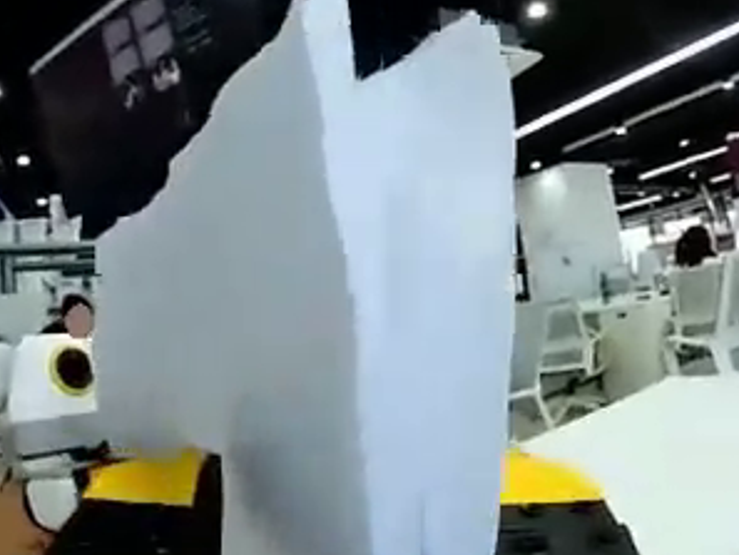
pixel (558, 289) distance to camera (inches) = 225.6
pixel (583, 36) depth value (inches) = 142.1
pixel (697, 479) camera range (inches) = 18.6
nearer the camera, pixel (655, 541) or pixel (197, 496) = pixel (197, 496)
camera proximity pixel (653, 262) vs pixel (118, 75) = pixel (118, 75)
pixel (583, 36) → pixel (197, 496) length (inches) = 172.6
